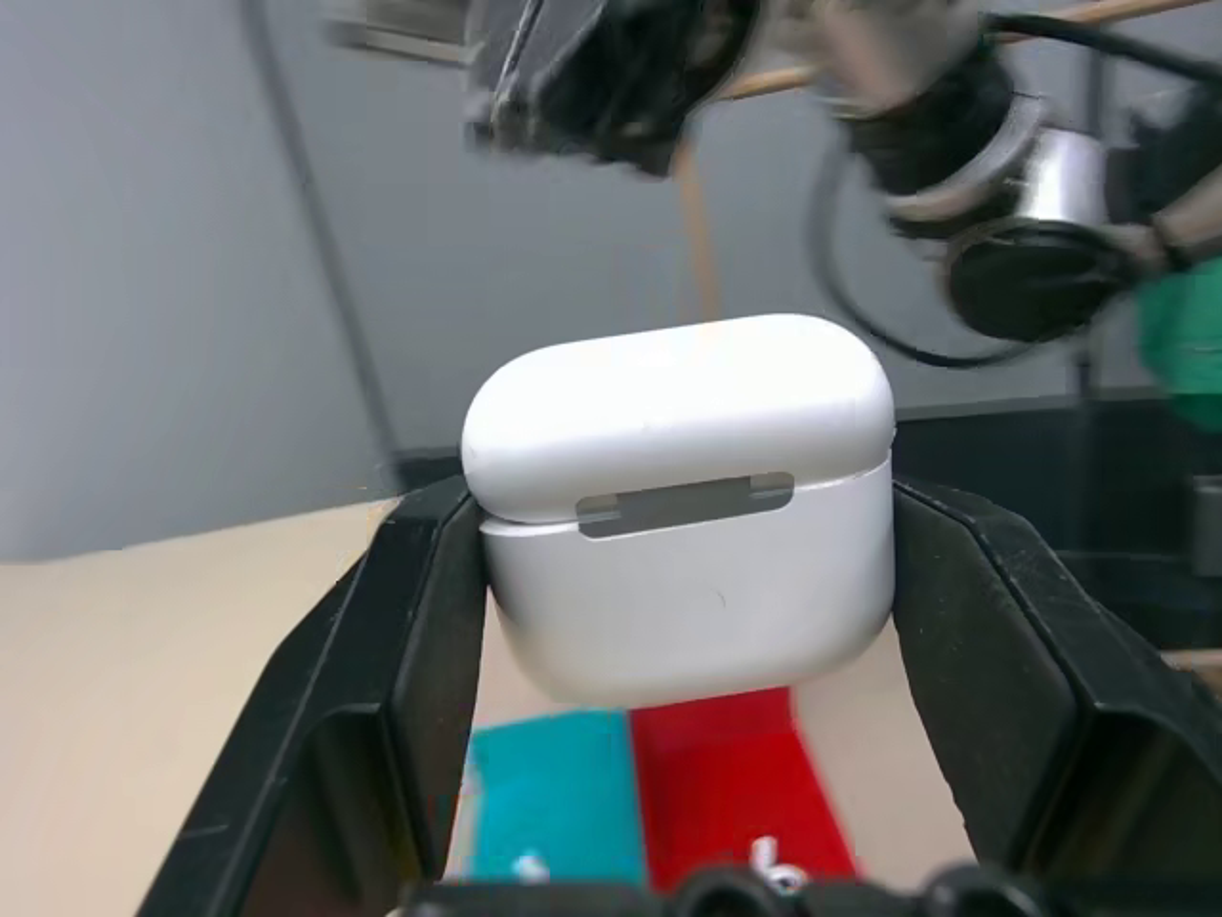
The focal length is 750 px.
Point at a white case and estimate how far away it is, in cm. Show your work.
Pixel: (680, 505)
Opposite edges: (486, 542), (890, 482)
Apparent span = √((890 − 486)² + (542 − 482)²) = 408 px
True span ≈ 4.7 cm
Distance = focal length × true span ÷ apparent span = 750 × 4.7 ÷ 408 = 8.6 cm
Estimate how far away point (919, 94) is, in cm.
26.2
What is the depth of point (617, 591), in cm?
8.7
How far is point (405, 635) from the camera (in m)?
0.065
